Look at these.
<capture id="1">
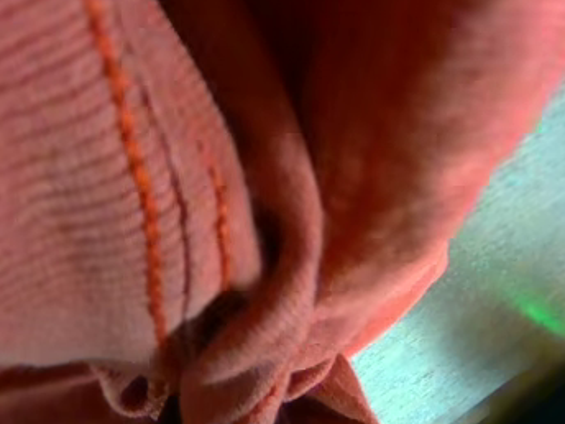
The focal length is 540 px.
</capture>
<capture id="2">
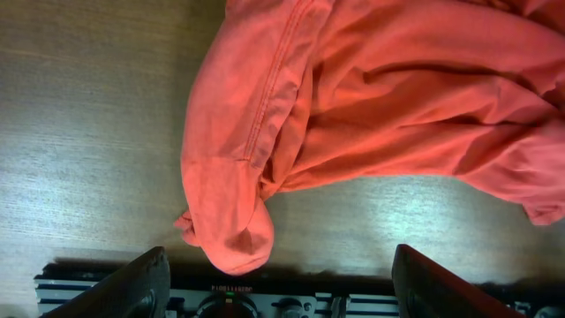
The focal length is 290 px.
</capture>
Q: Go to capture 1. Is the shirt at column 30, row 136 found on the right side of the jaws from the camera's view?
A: no
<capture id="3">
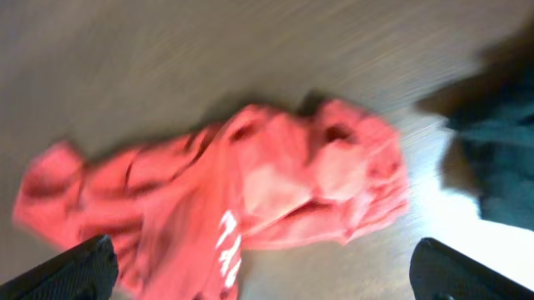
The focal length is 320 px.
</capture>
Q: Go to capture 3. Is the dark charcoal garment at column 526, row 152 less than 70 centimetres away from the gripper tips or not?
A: yes
